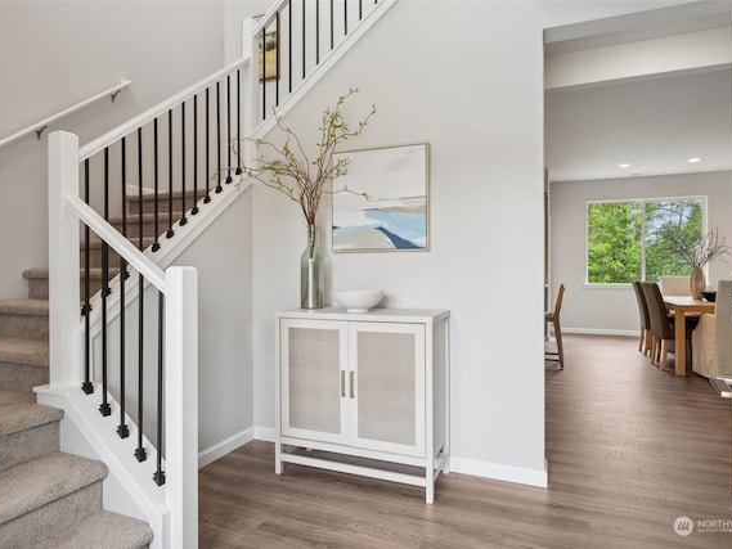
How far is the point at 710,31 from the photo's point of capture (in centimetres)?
342

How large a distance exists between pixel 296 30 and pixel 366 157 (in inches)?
75.0

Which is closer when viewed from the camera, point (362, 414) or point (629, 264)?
point (362, 414)

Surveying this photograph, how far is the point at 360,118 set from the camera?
2.94 m

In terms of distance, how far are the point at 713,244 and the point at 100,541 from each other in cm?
887

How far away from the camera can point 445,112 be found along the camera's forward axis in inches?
107

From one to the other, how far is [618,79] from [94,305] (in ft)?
12.6

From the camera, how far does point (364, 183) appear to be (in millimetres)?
2912

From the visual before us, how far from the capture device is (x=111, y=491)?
180 cm

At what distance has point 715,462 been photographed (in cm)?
282

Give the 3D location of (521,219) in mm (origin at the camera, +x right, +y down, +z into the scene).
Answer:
(819, -292, 2550)

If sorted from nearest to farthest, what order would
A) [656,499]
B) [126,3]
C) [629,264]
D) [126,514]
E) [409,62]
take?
1. [126,514]
2. [656,499]
3. [409,62]
4. [126,3]
5. [629,264]

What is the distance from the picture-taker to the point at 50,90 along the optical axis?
2919 mm

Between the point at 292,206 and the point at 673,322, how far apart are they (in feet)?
16.2

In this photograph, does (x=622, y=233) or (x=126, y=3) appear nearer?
(x=126, y=3)

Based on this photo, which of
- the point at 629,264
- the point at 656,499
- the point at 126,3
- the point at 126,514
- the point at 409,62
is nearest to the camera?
the point at 126,514

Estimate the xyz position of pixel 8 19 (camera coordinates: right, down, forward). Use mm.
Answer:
(-2018, -1437, 2679)

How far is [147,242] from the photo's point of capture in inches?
105

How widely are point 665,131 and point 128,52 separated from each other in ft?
18.5

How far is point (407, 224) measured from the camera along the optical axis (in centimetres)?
280

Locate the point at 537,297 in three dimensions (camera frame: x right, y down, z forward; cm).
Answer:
(89, 12, 252)

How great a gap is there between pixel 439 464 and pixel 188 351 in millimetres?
1513

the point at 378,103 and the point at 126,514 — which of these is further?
the point at 378,103
